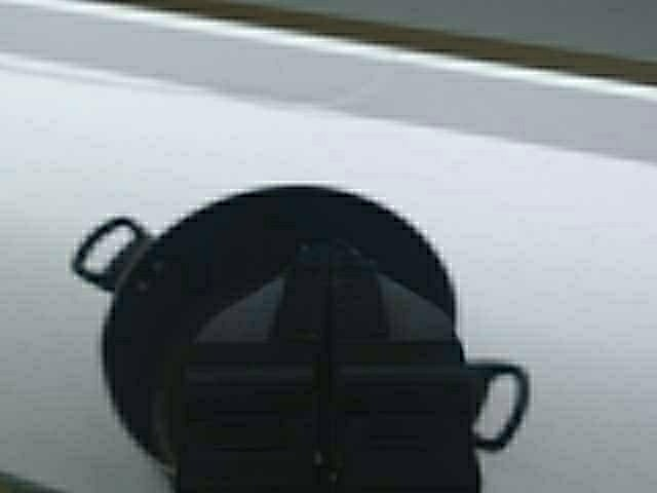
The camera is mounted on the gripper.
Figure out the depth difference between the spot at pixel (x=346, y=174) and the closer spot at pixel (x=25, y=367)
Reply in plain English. About 15.9 cm further away.
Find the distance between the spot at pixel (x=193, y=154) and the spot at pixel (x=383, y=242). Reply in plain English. approx 30.5 cm
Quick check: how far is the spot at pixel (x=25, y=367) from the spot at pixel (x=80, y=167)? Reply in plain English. roughly 25.6 cm
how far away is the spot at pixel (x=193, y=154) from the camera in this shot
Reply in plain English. It's about 77.5 cm away.
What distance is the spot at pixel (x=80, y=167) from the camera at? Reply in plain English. Its depth is about 76.0 cm.
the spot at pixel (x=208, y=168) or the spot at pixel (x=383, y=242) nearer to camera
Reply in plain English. Pretty sure it's the spot at pixel (x=383, y=242).
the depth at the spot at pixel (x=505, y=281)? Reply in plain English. That's 66.0 cm.
